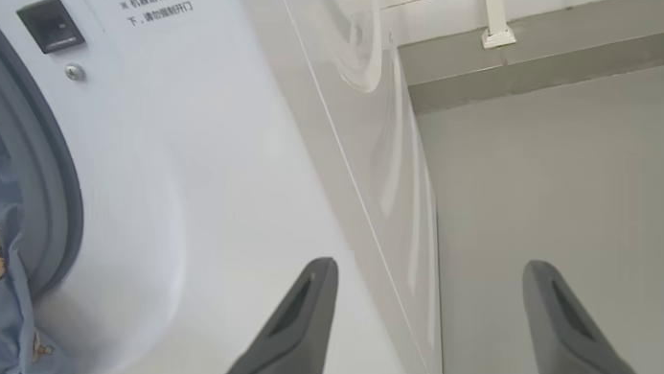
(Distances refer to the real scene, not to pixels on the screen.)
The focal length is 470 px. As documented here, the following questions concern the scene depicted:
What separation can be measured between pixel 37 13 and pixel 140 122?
60 millimetres

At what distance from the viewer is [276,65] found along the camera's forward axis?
0.690 ft

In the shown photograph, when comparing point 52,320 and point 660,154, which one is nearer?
point 52,320

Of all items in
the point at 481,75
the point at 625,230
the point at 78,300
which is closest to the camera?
the point at 78,300

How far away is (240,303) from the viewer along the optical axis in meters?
0.299

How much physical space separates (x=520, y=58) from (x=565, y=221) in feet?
1.242

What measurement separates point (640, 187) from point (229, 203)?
61.5 centimetres

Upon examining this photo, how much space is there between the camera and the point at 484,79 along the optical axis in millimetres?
869

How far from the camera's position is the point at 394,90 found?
50.4 cm

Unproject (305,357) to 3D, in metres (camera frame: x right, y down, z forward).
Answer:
(-0.004, 0.028, 0.080)

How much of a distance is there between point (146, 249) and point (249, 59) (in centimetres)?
15.8

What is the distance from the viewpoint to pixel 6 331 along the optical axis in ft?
1.075

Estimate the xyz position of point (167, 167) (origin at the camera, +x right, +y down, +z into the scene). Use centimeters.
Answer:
(-8.0, -1.0, 24.9)

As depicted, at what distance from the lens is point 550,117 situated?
32.10 inches

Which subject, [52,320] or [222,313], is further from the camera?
[52,320]

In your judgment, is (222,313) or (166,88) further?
(222,313)

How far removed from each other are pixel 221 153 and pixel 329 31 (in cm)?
11.4

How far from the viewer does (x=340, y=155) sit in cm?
27.4

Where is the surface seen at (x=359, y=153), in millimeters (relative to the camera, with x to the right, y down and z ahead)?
(20, -22, 317)

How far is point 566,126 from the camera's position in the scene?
2.542ft

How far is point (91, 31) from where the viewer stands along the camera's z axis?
0.224 m

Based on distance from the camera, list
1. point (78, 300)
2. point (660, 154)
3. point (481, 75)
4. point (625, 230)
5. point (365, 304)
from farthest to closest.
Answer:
point (481, 75), point (660, 154), point (625, 230), point (78, 300), point (365, 304)

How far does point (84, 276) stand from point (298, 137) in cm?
19.9
